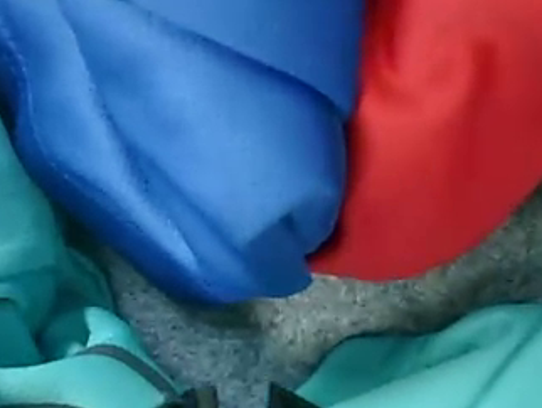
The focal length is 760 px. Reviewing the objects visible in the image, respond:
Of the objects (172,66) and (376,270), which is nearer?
(172,66)

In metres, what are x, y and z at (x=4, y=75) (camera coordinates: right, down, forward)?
(-0.056, -0.027, 0.163)

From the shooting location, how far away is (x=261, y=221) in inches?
4.63

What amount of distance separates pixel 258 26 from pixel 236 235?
0.031 m

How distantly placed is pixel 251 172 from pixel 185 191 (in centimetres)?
1.2

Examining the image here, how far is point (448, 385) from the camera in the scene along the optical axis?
151 millimetres

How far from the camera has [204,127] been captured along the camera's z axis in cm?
11.7

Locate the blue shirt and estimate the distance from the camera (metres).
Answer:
(179, 78), 0.115 metres

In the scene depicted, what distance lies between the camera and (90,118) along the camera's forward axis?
14.3cm

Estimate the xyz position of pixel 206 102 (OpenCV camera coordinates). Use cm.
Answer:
(-1.0, -1.5, 11.6)

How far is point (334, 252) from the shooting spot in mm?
148

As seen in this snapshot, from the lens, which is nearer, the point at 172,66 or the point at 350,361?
the point at 172,66

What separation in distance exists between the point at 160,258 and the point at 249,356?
4.4cm

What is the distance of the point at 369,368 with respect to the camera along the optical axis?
17.7 cm

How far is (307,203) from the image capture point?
0.396ft

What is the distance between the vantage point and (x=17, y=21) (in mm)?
152

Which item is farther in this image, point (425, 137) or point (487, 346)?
point (487, 346)

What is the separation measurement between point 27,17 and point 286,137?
0.210ft
